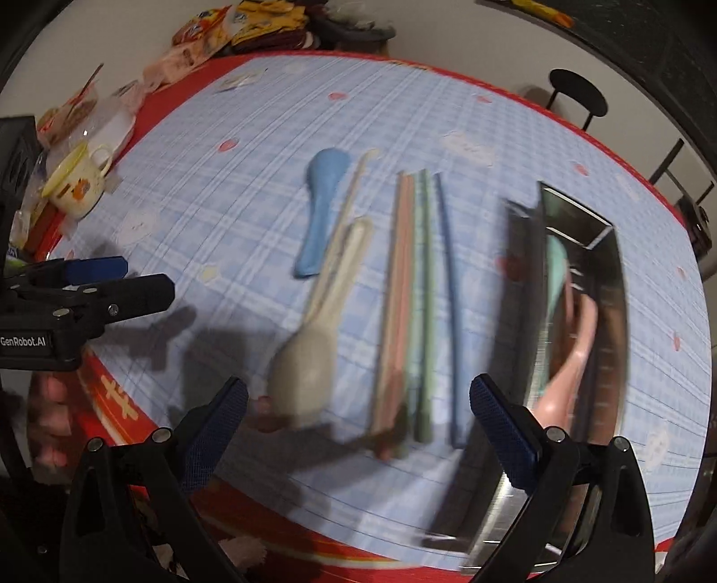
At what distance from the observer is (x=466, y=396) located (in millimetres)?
159

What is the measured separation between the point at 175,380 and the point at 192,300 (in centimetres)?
6.4

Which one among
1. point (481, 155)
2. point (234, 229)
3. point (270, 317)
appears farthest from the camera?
point (481, 155)

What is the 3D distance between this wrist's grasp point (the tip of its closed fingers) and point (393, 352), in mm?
45

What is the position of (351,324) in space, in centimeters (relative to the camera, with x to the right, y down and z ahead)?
(-0.4, 1.7, 18.0)

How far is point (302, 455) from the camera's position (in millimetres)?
147

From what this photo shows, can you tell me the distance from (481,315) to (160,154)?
434mm

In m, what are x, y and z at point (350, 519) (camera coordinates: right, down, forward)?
(-0.004, 0.136, 0.130)

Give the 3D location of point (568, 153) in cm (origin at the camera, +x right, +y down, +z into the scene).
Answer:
(31.1, -21.2, 27.2)

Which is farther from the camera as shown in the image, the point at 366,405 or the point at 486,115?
the point at 486,115

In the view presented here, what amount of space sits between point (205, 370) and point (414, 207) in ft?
0.669

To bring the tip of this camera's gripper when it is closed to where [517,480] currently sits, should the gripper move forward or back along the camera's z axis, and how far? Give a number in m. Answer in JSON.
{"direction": "back", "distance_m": 0.069}

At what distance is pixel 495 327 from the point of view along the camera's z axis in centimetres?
17.7

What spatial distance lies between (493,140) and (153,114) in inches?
24.06

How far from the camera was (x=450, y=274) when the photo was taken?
0.192 meters

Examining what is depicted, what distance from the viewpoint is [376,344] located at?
6.88 inches

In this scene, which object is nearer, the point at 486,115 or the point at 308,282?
the point at 308,282

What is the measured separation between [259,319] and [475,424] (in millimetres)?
161

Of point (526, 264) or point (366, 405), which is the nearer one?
point (366, 405)

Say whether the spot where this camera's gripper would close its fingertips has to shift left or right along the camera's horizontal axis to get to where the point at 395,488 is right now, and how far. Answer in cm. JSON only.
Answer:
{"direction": "right", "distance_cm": 2.2}

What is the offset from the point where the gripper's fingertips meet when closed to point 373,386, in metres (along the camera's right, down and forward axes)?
(0.009, 0.018, 0.035)

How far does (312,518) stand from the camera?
13.0cm

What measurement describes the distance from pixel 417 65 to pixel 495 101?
166 mm

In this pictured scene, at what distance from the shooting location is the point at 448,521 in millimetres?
126

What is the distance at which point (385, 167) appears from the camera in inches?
9.41

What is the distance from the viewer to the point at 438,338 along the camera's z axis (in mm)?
175

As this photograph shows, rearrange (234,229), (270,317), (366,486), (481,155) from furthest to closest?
1. (481,155)
2. (234,229)
3. (270,317)
4. (366,486)
